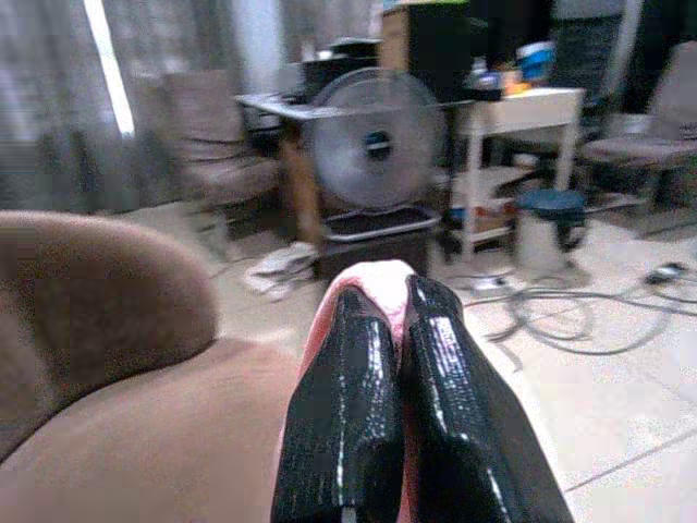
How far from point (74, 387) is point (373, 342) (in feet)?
2.923

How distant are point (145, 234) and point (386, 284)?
85.8 centimetres

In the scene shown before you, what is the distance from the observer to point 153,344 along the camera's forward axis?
835mm

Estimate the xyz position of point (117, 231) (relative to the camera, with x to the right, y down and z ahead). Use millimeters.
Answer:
(-429, -54, 821)

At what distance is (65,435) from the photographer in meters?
0.708

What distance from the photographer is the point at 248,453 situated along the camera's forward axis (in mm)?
635

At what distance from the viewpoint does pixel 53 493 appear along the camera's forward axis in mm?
603

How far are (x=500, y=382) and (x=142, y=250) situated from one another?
2.817ft

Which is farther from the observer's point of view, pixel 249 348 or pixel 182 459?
pixel 249 348

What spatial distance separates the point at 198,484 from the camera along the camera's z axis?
0.589m

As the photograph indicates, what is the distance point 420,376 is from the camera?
65mm

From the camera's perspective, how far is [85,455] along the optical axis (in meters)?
0.655

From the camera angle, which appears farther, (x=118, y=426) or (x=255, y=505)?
(x=118, y=426)

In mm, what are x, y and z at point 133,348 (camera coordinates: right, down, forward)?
(-399, 162, 822)

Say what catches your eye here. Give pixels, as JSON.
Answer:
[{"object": "large round fan", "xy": [376, 142]}, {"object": "blue-topped stool", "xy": [551, 222]}]

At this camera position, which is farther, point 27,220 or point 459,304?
point 27,220

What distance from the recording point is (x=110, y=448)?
26.10 inches

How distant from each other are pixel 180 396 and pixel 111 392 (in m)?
0.143
